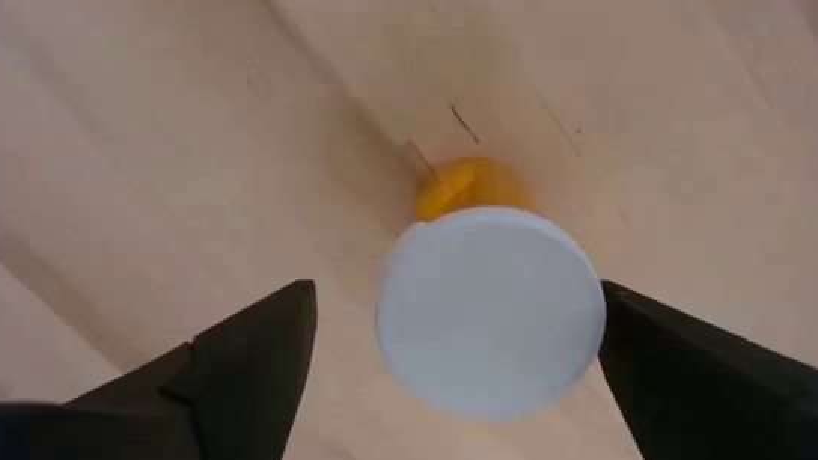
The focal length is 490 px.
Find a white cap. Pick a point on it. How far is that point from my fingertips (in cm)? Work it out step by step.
Where the fingertips would meet: pixel (457, 299), depth ≈ 10.9 cm
White cap: pixel (491, 317), depth ≈ 8.9 cm
Forward = object depth - fingertip depth = 8.9 - 10.9 = -2.0 cm
Right of the fingertips ≈ 0.4 cm
Down from the fingertips ≈ 0.0 cm
Straight-line distance = sqrt(forward^2 + right^2 + down^2) = sqrt((-2.0)^2 + 0.4^2 + 0.0^2) = 2.0 cm
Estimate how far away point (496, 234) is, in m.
0.086
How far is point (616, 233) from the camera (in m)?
0.156
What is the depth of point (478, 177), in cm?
15.2
